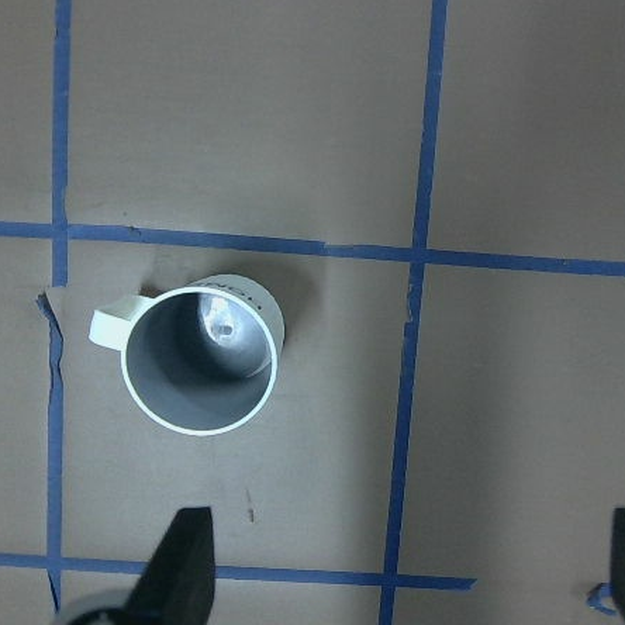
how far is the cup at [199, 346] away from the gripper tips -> 311 mm
